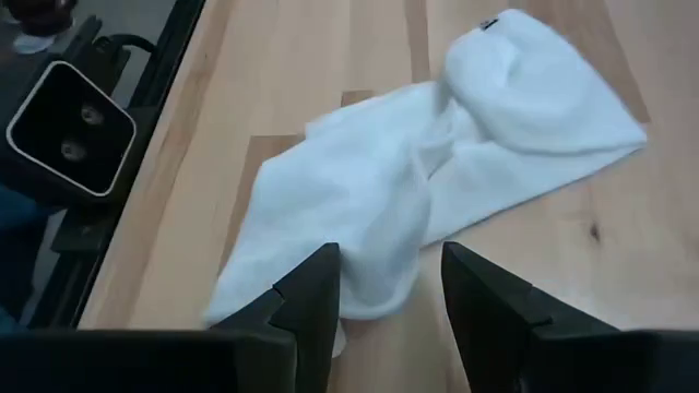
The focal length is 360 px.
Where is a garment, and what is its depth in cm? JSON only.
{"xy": [430, 156], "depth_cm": 13.8}
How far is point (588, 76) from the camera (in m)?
0.15
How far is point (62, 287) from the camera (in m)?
0.14
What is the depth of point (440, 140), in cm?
13.9
